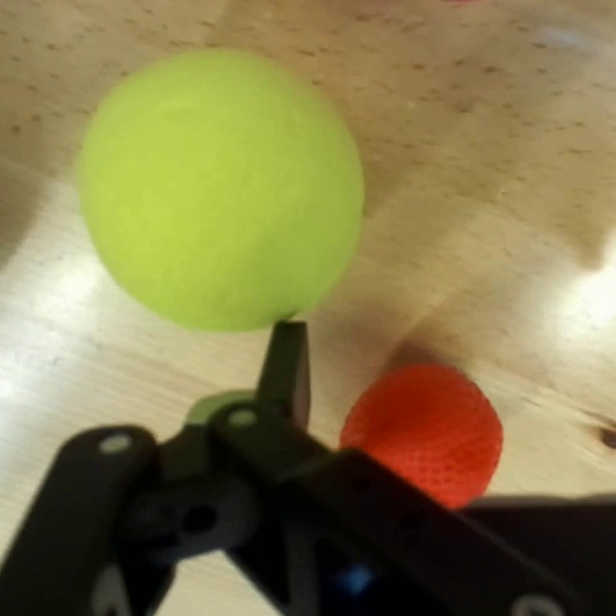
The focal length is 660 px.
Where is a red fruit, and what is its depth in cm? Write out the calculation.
Position in the image: (428, 423)
Edge pixels: (367, 388), (499, 463)
Size in the image = √((499 - 367)² + (463 - 388)²) = 152 px
Real size ≈ 4.1 cm
Distance = focal length · real size / size in the image = 660 · 4.1 / 152 = 17.8 cm
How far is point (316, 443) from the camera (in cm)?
10.3
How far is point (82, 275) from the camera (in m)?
0.189
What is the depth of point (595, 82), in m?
0.163
